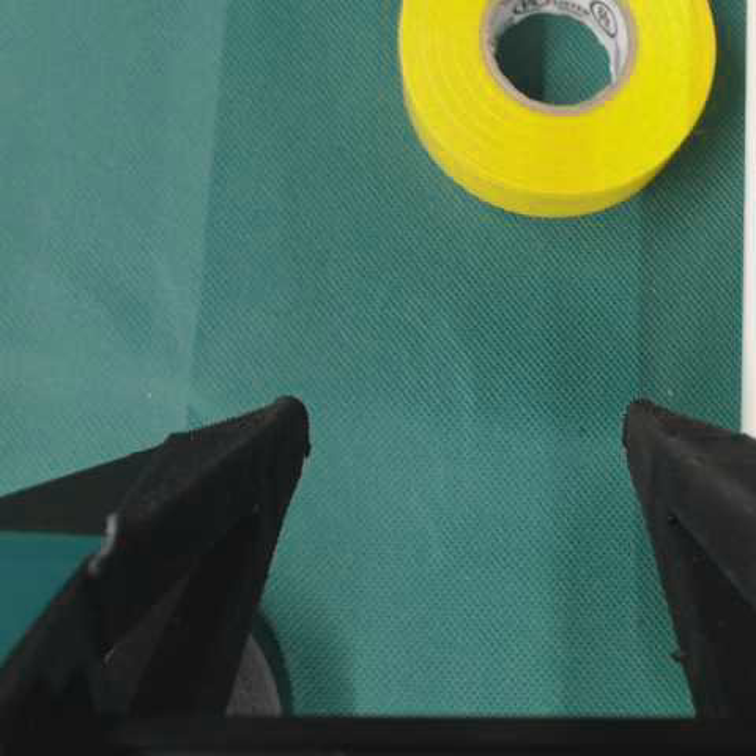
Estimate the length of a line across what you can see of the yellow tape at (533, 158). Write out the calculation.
True size ≈ 6.9 cm
Edge pixels: (407, 108), (703, 108)
Size in the image = 703 - 407 = 296 px
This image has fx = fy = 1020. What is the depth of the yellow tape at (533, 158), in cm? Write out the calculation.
Distance from the camera = focal length * true size / size in the image = 1020 * 6.9 / 296 = 23.8 cm
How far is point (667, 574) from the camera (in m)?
0.138
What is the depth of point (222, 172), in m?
0.250
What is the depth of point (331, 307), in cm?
24.8
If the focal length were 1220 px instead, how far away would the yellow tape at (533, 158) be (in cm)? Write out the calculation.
Distance from the camera = focal length * true size / size in the image = 1220 * 6.9 / 296 = 28.4 cm
